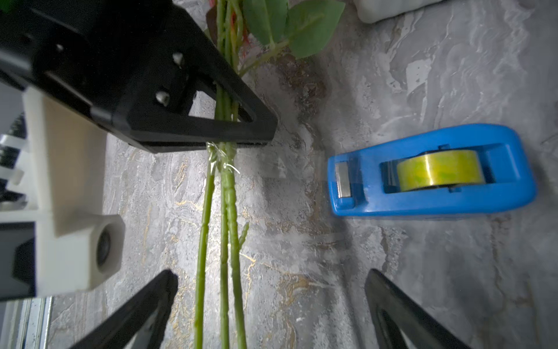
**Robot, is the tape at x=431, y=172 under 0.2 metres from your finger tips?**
Yep.

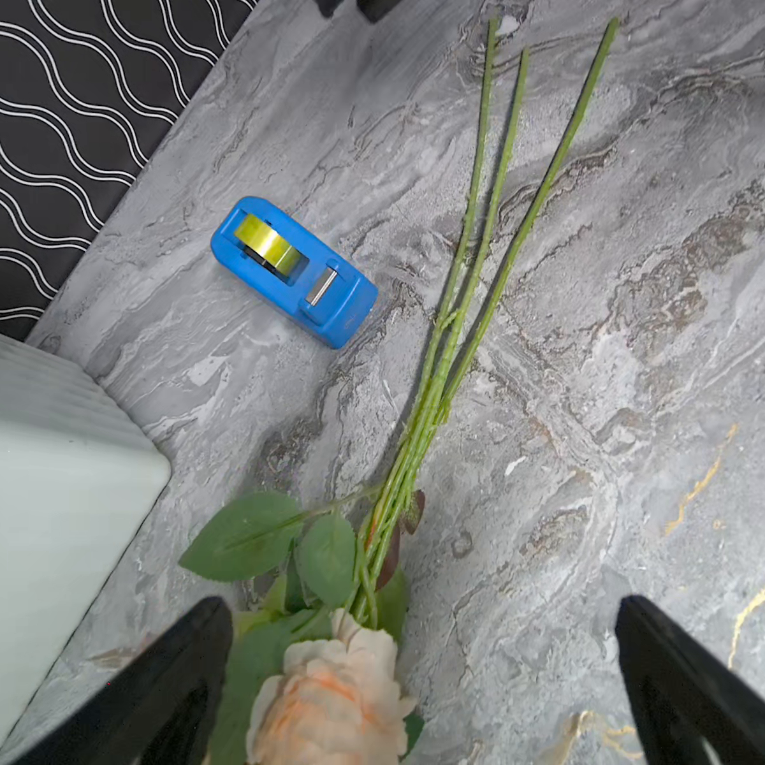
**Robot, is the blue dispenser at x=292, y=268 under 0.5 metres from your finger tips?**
Yep.

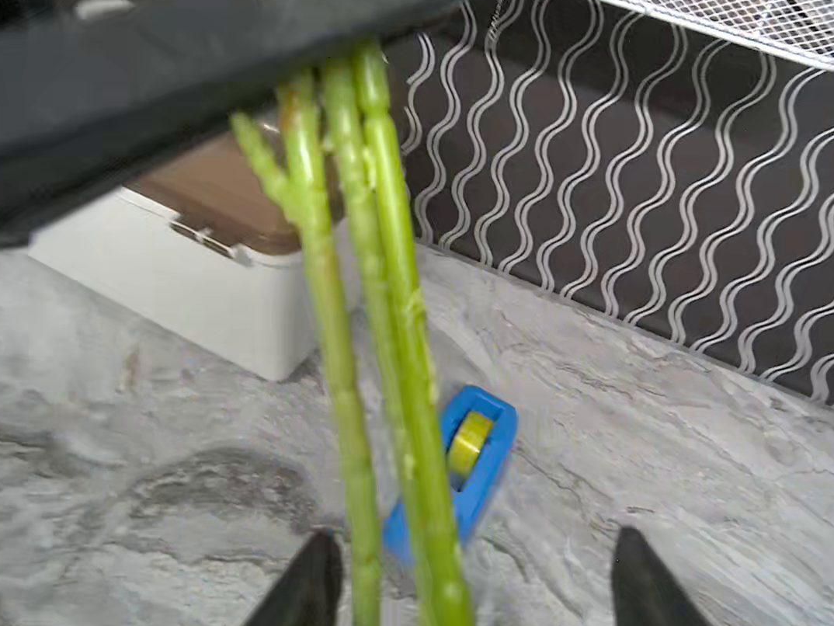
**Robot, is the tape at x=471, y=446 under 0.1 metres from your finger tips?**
Nope.

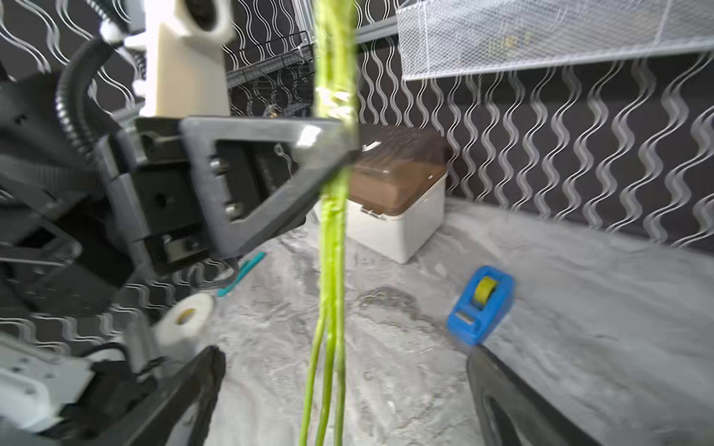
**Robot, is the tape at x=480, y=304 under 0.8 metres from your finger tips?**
Yep.

